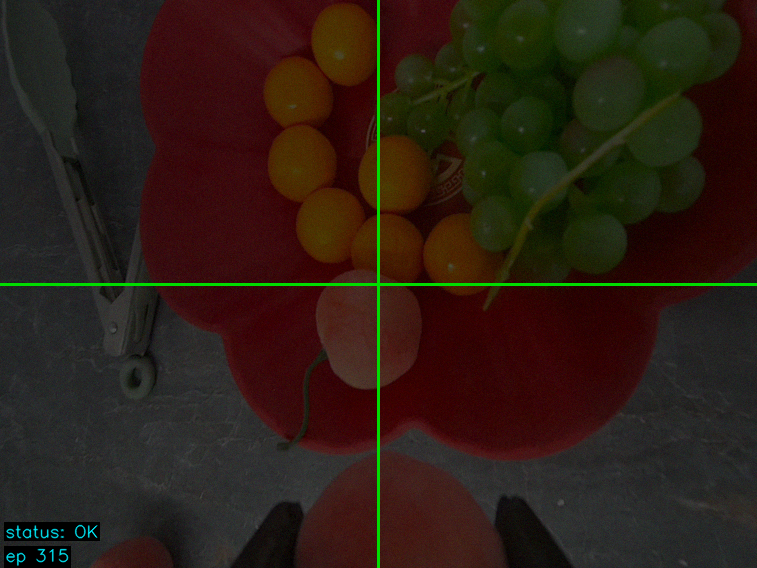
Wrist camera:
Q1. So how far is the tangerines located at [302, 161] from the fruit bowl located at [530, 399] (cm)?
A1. 13.5 cm

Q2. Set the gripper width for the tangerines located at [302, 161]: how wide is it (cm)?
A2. 3.3 cm

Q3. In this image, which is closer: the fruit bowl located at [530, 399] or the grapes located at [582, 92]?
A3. the grapes

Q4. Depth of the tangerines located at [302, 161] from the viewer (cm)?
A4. 19.7 cm

